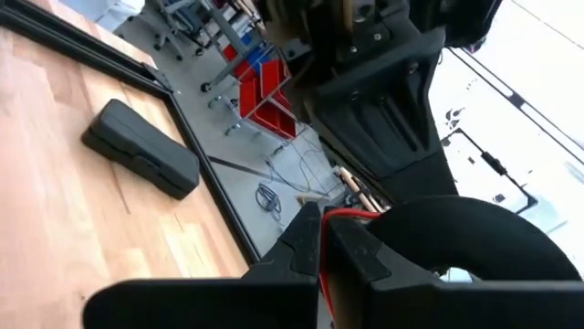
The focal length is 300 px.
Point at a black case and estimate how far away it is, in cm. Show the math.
Location: (120, 135)
Opposite edges: (95, 117), (196, 185)
Apparent size = √((196 − 95)² + (185 − 117)²) = 122 px
True size ≈ 15.5 cm
Distance from the camera = focal length × true size / apparent size = 300 × 15.5 / 122 = 38.1 cm
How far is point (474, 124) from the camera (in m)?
3.24
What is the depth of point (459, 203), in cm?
9.7
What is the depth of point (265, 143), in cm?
401.7
